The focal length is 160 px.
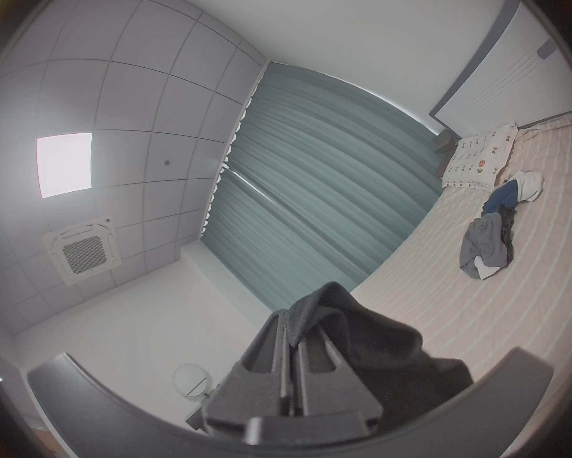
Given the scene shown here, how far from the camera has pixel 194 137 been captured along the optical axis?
1710 mm

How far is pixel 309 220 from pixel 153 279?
284.6 cm

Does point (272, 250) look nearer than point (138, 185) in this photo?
No

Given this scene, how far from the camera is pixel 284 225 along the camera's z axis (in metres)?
2.157

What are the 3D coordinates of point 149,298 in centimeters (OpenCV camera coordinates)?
(-224.6, 116.0, 207.6)

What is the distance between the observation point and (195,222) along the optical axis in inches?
108.48

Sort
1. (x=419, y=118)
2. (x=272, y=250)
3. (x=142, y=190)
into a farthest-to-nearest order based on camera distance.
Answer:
(x=272, y=250) > (x=142, y=190) > (x=419, y=118)

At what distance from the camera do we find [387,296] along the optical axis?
0.949 metres

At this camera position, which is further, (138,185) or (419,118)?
(138,185)

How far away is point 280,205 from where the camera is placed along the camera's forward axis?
2.114 metres

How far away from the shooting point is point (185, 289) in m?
2.521

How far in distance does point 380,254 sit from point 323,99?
6.109 ft

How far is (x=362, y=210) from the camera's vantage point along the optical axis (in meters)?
1.666

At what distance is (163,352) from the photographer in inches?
64.69

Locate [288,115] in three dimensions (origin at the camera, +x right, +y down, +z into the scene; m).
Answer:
(0.037, -1.378, 1.744)

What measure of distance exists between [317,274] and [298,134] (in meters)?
1.779

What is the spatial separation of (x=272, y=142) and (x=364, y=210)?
1.393 metres

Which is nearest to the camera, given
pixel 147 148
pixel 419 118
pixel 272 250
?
pixel 419 118

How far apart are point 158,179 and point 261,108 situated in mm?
1625

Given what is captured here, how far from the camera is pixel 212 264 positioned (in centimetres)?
288.6

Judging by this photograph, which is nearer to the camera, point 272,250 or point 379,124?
point 379,124

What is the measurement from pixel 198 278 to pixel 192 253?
0.492 metres

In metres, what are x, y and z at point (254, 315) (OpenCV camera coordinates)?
(-0.531, 1.445, 2.535)
